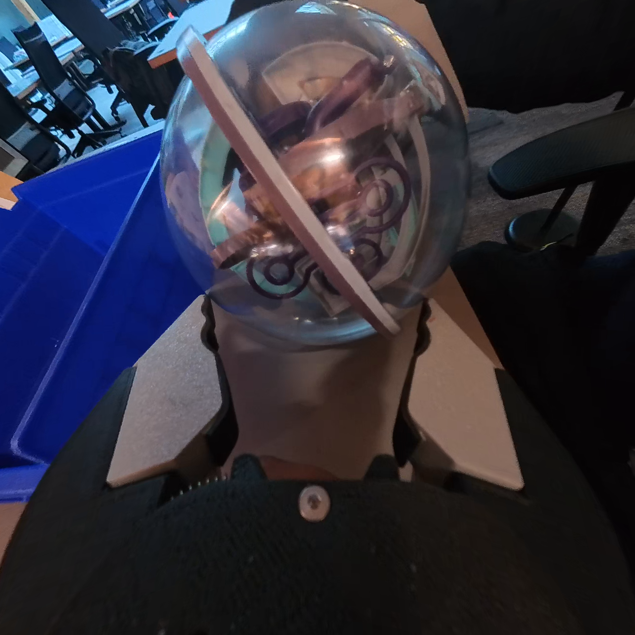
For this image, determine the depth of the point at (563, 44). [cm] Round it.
It's roughly 23 cm from the lens.

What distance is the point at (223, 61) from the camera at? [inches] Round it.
3 in from the camera.

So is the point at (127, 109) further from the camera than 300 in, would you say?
nope

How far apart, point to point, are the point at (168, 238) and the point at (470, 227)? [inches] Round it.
About 50 in apart.

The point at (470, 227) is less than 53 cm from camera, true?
nope

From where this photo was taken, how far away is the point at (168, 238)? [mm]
220 mm.

